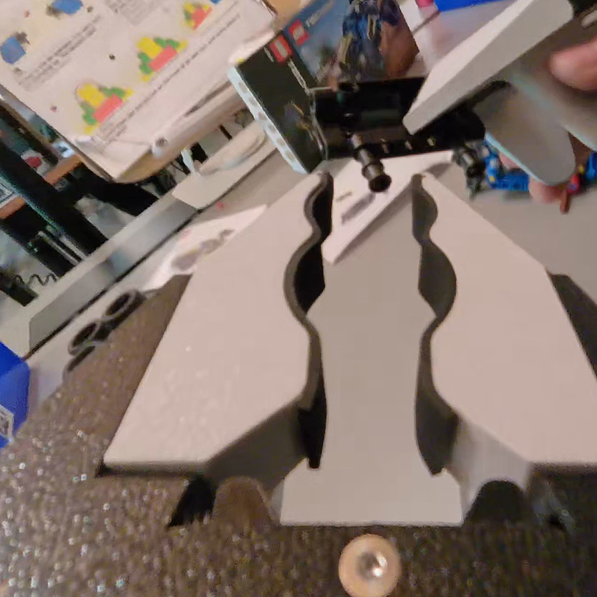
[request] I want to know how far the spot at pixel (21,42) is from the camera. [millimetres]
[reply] 566 millimetres.
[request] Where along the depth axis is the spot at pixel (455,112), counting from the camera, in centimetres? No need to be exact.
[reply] 15 centimetres.
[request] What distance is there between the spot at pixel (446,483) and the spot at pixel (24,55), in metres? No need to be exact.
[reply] 0.61 metres.
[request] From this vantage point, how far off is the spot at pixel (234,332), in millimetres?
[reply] 87 millimetres.
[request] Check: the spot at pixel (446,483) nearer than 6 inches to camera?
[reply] No.
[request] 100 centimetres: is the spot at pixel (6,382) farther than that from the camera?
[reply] No.
